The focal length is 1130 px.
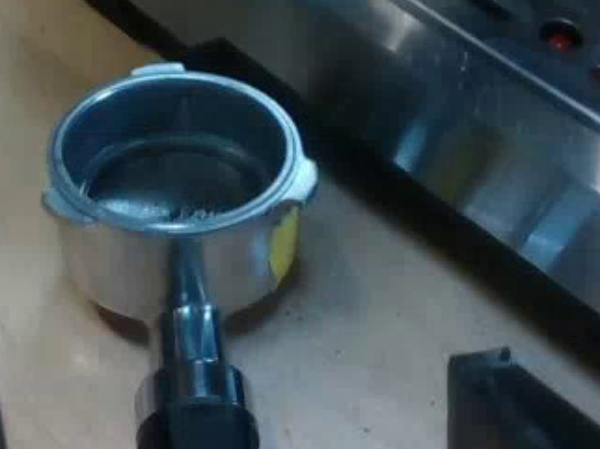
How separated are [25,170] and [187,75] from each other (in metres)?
0.06

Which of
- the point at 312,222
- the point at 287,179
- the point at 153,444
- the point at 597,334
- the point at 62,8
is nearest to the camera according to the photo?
the point at 153,444

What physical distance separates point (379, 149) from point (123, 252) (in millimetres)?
77

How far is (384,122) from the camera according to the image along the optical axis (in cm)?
28.8

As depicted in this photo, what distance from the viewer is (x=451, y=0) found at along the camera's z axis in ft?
0.94

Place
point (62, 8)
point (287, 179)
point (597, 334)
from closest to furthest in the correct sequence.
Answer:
1. point (287, 179)
2. point (597, 334)
3. point (62, 8)

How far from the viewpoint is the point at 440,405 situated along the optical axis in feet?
0.90

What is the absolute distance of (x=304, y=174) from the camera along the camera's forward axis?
0.852 feet

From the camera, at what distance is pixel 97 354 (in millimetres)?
270

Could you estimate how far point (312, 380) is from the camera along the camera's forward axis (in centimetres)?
27.3

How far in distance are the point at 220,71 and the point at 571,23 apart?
0.321 feet

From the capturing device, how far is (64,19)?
0.35m

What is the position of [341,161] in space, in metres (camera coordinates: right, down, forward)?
(0.012, -0.018, 0.325)

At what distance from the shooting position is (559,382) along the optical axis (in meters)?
0.28

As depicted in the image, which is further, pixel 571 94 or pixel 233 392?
pixel 571 94

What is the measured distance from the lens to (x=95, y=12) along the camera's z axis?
0.36m

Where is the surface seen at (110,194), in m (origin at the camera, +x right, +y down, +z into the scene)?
(-0.047, -0.007, 0.280)

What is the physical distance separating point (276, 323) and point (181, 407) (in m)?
0.05

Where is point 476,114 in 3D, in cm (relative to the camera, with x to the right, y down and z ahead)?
(4.1, -2.6, 26.9)

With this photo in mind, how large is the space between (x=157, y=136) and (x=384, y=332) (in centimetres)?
7.6

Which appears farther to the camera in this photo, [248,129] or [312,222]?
[312,222]

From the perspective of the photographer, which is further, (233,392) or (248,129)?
(248,129)

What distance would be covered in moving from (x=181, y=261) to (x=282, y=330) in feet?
0.14
